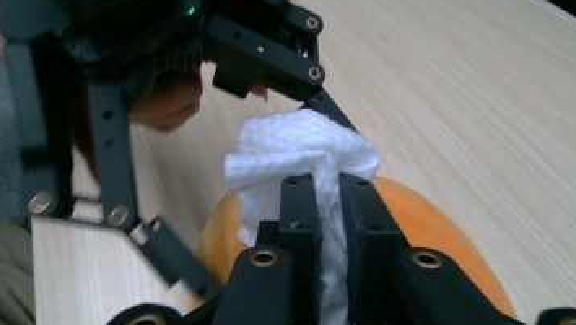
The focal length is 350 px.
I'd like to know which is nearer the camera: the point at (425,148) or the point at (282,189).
point at (282,189)
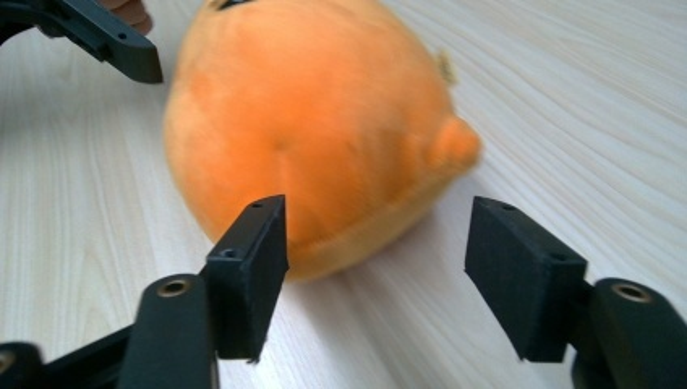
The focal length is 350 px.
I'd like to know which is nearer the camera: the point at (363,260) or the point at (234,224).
point at (234,224)
